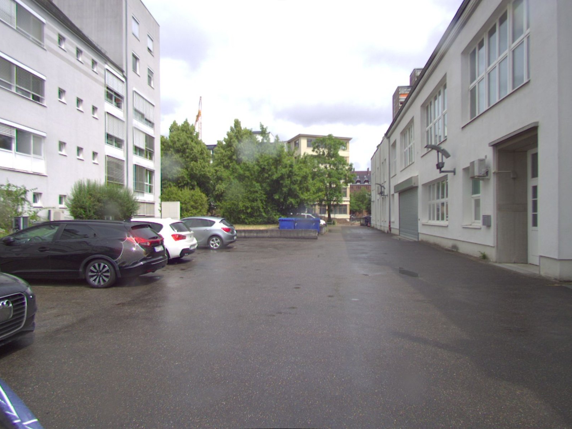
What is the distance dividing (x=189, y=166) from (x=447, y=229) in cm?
3473

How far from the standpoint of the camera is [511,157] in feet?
34.4

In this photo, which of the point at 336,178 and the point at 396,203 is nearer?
the point at 396,203

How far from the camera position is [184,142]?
44922mm

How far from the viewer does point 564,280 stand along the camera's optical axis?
301 inches

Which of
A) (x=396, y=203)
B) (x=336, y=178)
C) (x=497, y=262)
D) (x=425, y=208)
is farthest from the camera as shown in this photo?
(x=336, y=178)

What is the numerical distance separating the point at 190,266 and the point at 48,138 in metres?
14.5

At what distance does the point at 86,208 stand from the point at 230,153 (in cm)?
3112

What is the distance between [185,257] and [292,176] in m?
20.4

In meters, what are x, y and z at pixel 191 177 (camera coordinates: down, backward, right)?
(-4.49, -44.74, -11.85)

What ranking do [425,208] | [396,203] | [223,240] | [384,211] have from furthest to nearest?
1. [384,211]
2. [396,203]
3. [425,208]
4. [223,240]

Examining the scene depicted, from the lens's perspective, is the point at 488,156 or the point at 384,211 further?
the point at 384,211

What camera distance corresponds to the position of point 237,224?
102 ft

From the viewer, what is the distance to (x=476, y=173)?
1107 cm

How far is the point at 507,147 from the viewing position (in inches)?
406

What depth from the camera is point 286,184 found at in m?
29.3

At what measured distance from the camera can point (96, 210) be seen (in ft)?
55.8

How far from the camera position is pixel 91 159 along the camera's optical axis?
23841mm

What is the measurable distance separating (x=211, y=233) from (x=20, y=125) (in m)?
11.3

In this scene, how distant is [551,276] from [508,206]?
3.02 meters

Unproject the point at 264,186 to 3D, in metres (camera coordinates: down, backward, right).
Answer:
(-2.30, -29.98, -1.79)

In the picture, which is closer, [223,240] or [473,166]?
[473,166]

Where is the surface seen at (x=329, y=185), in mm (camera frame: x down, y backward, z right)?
(-4545, -57161, 6990)
